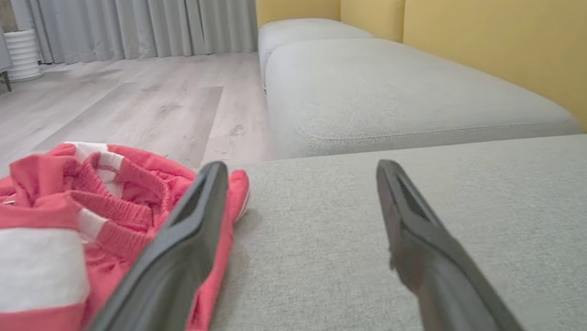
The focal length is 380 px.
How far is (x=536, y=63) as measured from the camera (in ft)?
2.740

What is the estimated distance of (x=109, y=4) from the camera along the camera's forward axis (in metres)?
3.380

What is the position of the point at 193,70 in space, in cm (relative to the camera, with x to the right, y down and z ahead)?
(-78.8, -75.7, 294.6)

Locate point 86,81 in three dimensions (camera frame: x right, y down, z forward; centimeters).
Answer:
(-152.4, -62.4, 273.7)

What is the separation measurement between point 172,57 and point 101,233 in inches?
143.15

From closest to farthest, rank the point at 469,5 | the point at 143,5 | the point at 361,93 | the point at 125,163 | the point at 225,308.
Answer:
1. the point at 225,308
2. the point at 125,163
3. the point at 361,93
4. the point at 469,5
5. the point at 143,5

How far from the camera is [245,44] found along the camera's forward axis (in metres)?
3.653

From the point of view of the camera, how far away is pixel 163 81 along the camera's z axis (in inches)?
103.55

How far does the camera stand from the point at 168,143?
1569 millimetres

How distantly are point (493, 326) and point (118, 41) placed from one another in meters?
4.032

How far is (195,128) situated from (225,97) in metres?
0.494

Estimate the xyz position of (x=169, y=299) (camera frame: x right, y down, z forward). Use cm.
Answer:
(-2.3, 2.4, 7.0)

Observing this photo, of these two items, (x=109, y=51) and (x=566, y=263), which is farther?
(x=109, y=51)

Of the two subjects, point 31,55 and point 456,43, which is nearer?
point 456,43

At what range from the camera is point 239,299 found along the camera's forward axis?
10.13 inches

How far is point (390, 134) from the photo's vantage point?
646 millimetres

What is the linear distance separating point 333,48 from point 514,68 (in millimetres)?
579

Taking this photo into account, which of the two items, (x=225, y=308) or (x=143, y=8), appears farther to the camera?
(x=143, y=8)

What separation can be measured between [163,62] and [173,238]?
356.3 centimetres

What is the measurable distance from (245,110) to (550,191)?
1.677 meters

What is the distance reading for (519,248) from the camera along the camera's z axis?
27.8 cm

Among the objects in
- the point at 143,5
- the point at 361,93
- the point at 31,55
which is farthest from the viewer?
the point at 143,5

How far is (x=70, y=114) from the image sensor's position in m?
2.001
